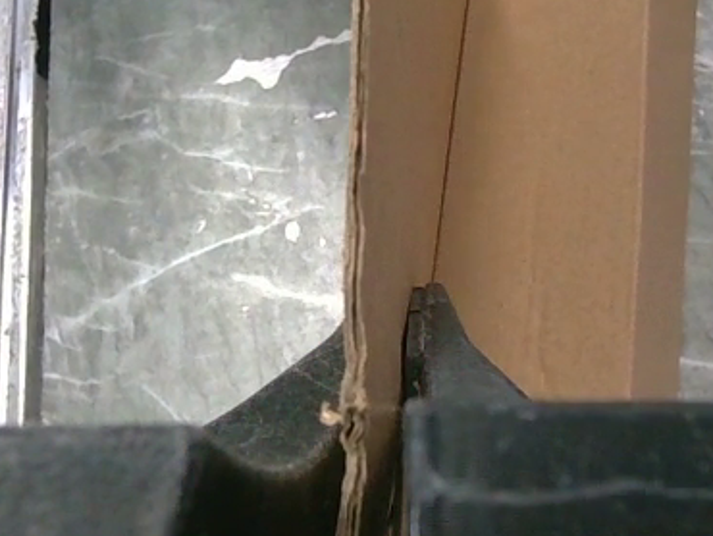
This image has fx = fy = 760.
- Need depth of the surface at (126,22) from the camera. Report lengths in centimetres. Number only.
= 39.5
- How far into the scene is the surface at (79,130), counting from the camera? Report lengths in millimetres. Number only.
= 391
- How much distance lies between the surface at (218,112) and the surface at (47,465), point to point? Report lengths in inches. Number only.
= 13.1
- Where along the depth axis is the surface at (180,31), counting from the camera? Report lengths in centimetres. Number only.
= 37.8
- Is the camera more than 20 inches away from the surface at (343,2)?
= No.
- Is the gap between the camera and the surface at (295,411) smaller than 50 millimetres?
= No.
